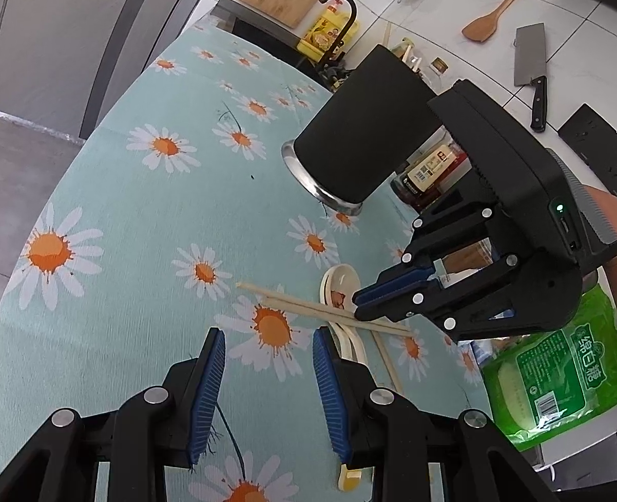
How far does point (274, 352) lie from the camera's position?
17.8 centimetres

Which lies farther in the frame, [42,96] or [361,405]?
[42,96]

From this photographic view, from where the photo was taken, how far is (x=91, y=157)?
16.8 centimetres

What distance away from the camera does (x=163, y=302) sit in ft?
0.494

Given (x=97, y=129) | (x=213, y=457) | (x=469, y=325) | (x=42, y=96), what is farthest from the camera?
(x=42, y=96)

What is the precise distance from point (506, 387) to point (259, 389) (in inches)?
13.65

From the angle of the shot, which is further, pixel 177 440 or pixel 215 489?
pixel 215 489

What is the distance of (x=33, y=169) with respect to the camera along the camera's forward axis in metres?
0.947

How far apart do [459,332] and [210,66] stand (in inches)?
17.72

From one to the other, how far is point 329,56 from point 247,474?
117.5 cm

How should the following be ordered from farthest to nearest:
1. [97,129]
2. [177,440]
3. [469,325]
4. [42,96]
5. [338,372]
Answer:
[42,96], [97,129], [469,325], [338,372], [177,440]

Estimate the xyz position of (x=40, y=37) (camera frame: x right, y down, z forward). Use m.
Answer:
(-1.068, -0.919, 0.721)

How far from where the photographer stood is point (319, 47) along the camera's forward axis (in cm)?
100.4

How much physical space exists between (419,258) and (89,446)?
0.203 metres

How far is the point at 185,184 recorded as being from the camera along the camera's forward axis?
0.213 m

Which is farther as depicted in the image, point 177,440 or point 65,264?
point 65,264

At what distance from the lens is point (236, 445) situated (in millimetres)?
129

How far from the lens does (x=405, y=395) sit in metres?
0.232

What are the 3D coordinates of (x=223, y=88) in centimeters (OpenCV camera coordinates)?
(-10.5, -21.3, 36.4)

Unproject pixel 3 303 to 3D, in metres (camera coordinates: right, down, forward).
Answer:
(-0.133, 0.023, 0.089)

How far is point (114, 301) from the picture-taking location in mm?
132

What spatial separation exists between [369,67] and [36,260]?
31.0cm

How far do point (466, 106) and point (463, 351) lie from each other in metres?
0.328
